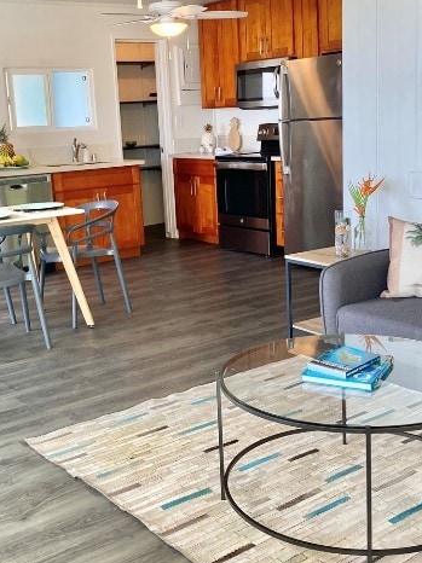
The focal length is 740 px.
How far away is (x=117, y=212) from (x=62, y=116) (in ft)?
3.78

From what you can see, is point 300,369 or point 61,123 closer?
point 300,369

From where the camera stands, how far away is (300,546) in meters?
2.15

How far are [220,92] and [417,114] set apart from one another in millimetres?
3834

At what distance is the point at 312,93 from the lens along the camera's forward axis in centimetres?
587

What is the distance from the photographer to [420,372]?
2461mm

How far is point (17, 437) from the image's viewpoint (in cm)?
312

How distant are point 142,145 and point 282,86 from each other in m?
2.91

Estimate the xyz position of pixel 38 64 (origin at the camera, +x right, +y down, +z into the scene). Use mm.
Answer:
(-1626, -2041, 6858)

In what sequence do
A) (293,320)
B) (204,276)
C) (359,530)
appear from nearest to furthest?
(359,530) < (293,320) < (204,276)

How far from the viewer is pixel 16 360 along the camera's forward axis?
13.5 feet

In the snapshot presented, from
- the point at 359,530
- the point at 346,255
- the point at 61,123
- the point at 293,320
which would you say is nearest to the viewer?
the point at 359,530

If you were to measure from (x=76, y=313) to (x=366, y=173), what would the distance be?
2055 millimetres

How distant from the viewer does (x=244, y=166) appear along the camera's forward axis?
6.76m

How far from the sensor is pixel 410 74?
155 inches

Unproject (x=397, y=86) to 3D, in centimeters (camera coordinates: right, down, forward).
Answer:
(103, -108, 402)

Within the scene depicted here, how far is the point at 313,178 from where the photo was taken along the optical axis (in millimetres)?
5979

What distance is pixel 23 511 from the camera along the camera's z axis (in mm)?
2526

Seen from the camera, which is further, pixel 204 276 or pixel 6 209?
pixel 204 276

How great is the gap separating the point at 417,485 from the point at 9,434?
1.69 metres

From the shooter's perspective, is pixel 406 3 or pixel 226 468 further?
pixel 406 3

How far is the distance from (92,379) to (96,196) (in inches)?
132

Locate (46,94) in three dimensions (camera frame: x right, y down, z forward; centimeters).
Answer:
(-157, -178, 697)
